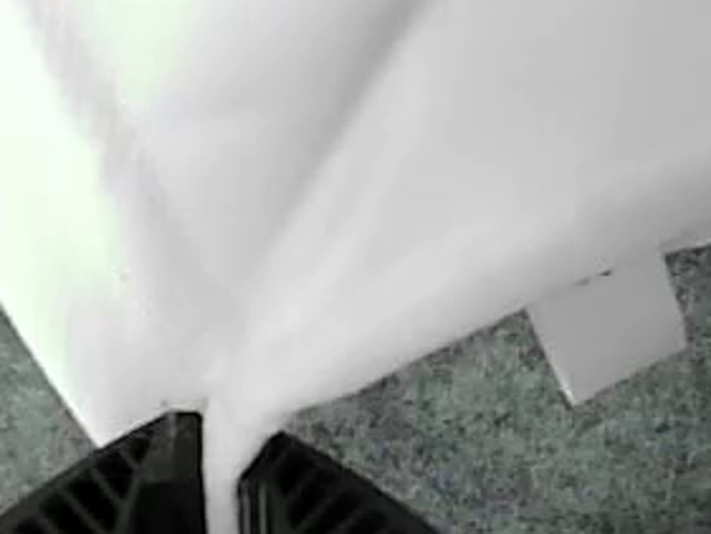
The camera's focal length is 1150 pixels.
> How far from the spot at pixel (249, 72) is the spot at pixel (444, 269) in mm? Just the number.
34
> Q: distance between the spot at pixel (226, 145) and the spot at pixel (56, 39) in mm? Just the number.
22
> For this image, determine the depth of the spot at pixel (193, 145). In mm, please. Just the number.
131
> Can you tell how far the spot at pixel (674, 79) is from the camera in mm? Just the number.
134
> Please verify whether the lens is less than 200 millimeters from the spot at pixel (226, 145). Return a boolean.
true
> What's the distance between the spot at pixel (158, 373) and the spot at pixel (674, 79) in mm? Just the number.
70
> distance camera the spot at pixel (158, 373)
In mm, please. Just the number.
142
> In this photo, does the spot at pixel (56, 39) lie less than 200 millimeters from the point the shot was taken from? Return a boolean.
true
